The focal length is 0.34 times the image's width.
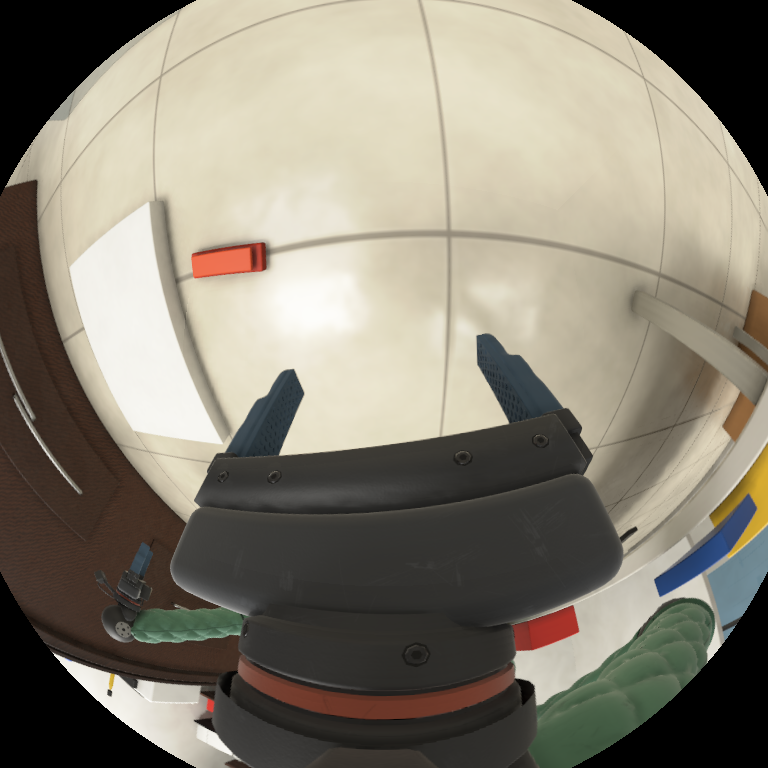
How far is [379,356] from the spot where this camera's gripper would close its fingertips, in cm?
20.7

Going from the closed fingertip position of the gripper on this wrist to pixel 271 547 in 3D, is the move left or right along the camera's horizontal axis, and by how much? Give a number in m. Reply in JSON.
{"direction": "left", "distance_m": 0.025}

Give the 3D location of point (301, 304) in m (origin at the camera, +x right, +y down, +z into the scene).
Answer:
(-0.109, -0.105, 0.317)

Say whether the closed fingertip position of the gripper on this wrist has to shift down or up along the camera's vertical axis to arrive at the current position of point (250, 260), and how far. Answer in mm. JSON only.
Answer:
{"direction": "up", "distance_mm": 139}

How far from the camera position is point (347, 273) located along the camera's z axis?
0.967 feet

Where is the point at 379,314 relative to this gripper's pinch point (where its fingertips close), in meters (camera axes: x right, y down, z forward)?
(-0.006, -0.078, 0.171)

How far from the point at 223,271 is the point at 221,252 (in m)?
0.026

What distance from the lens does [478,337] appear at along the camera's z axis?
5.38 inches

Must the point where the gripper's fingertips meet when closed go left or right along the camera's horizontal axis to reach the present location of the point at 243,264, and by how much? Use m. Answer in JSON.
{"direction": "left", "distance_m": 0.173}

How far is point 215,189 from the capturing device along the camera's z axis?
220mm

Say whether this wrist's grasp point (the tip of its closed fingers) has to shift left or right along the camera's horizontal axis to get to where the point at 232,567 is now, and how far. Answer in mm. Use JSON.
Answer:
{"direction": "left", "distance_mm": 35}

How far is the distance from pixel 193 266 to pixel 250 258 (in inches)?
3.77

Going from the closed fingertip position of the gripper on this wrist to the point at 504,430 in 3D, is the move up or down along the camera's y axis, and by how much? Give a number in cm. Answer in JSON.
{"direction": "down", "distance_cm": 2.3}

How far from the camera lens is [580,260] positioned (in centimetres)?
25.9

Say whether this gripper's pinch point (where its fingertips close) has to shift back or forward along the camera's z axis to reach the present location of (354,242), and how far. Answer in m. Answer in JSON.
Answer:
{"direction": "forward", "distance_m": 0.121}

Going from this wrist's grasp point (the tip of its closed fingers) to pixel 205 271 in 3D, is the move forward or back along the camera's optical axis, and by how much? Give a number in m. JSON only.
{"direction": "forward", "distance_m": 0.109}

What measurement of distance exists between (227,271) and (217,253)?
29 millimetres

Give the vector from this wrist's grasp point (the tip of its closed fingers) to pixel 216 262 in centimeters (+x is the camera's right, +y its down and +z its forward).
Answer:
(-21.5, -14.5, 10.3)

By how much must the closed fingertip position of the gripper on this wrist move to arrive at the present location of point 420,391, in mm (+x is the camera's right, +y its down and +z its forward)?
(55, 22, 235)

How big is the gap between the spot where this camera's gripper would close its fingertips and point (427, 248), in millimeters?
201
